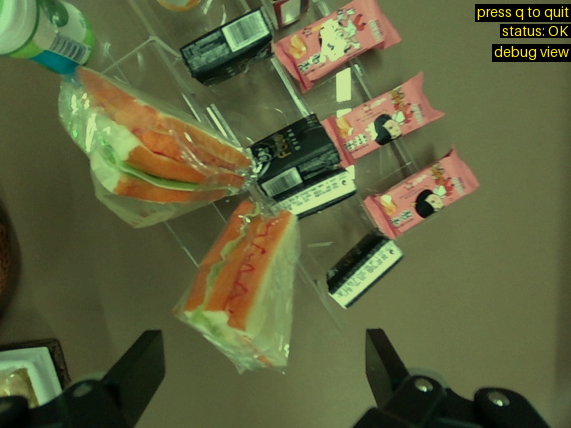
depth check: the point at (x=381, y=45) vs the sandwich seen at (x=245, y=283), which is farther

the point at (x=381, y=45)

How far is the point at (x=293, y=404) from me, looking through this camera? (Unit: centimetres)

49.3 cm

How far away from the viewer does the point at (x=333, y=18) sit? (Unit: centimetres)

33.8 cm

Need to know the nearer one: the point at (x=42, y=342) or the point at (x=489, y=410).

the point at (x=489, y=410)

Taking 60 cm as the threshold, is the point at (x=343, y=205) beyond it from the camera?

no

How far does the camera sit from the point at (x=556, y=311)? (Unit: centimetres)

47.7 cm

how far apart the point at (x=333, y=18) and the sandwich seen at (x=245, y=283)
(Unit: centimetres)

27.9 cm

